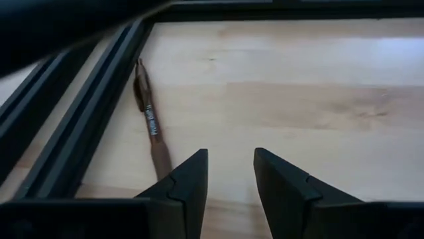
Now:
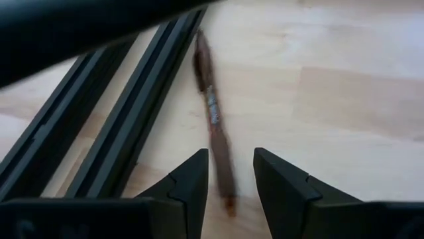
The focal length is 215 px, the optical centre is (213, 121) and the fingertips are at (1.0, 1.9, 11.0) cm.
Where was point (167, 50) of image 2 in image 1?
[109, 75]
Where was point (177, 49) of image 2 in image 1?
[118, 76]
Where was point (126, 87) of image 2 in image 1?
[71, 106]
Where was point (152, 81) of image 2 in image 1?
[97, 99]
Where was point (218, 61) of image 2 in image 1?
[156, 84]
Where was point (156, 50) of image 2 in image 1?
[98, 76]
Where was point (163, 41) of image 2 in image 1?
[105, 68]
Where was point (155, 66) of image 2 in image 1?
[98, 88]
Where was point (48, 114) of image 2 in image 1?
out of view
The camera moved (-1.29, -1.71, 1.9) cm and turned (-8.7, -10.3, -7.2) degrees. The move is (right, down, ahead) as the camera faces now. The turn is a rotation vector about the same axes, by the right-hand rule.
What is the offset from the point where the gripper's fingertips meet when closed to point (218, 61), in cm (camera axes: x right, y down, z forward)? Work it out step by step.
Match in image 1: (156, 84)
Lens distortion: small, but the parallax is too slight for a reliable depth
Depth by eye ≈ 15.8 cm
Right of the camera = (x − centre x) × depth / focal length = (218 − 213) × 15.8 / 215 = 0.4 cm
Down from the camera = (y − centre y) × depth / focal length = (61 − 121) × 15.8 / 215 = -4.4 cm
Offset = (right, down, depth) − fingertips = (0.4, -4.4, 15.8) − (1.0, 1.9, 11.0) = (-0.6, -6.3, 4.8) cm
If I closed now, would that point be between the fingertips? no
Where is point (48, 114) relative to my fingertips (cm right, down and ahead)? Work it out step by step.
Match in image 1: out of view, so can't triangulate
Depth by eye ≈ 14.5 cm
Right of the camera ≈ -11.3 cm
Down from the camera ≈ -0.5 cm
Offset = (right, down, depth) − fingertips = (-11.3, -0.5, 14.5) − (1.0, 1.9, 11.0) = (-12.3, -2.4, 3.5) cm
If I closed now, would that point be between the fingertips? no
